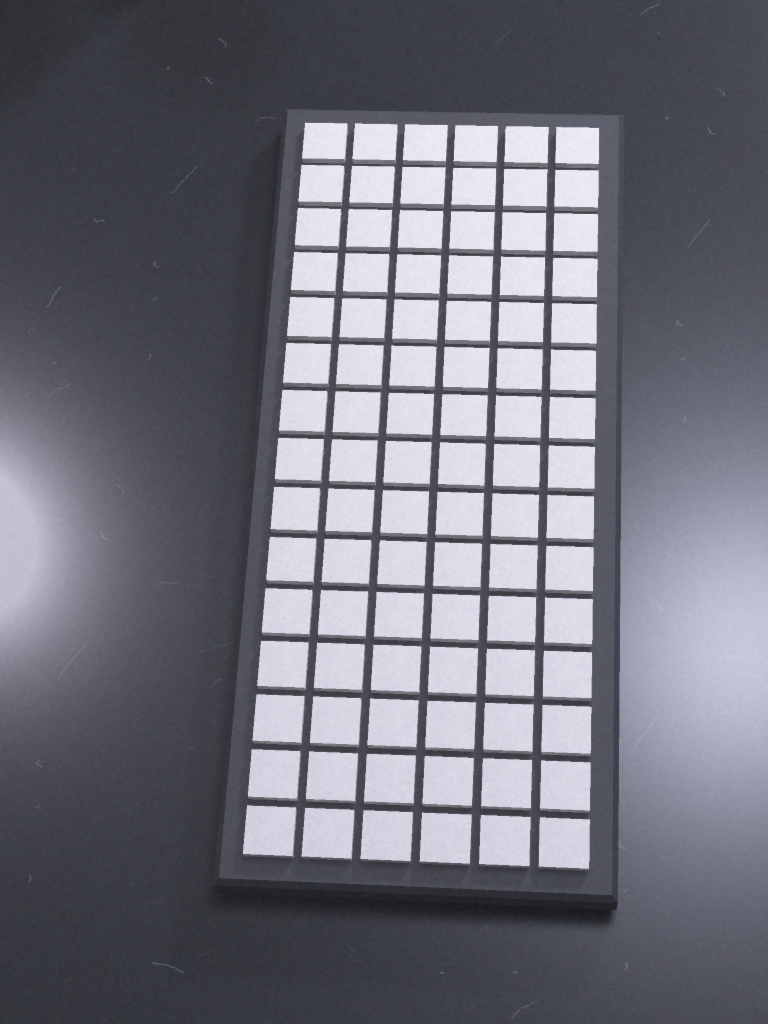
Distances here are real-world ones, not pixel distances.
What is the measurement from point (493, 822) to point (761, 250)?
0.245 metres

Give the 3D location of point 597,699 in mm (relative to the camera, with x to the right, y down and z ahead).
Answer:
(71, 62, 655)

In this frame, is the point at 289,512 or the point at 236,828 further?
the point at 289,512

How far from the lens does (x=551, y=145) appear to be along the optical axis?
2.442 ft

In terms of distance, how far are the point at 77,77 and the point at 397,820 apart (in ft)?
1.094

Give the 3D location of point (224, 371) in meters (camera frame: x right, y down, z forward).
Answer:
(-0.059, -0.052, 0.728)

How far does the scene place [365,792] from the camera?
64.3cm

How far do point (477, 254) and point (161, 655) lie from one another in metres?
0.187

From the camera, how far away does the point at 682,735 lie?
2.176 ft

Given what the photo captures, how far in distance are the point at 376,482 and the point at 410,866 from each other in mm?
137

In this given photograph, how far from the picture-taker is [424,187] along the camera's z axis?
2.414 feet

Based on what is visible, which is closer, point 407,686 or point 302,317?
point 407,686

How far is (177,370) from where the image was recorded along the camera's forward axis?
2.392 ft

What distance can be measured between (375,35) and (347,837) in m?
0.330

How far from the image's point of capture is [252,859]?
2.096 ft

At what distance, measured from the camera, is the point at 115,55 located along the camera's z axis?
78.8cm

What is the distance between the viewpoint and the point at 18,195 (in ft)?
2.505

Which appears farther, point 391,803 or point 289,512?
point 289,512

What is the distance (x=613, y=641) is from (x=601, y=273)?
143 mm

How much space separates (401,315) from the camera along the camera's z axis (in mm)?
714

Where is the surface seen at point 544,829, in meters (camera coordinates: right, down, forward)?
(0.052, 0.102, 0.635)
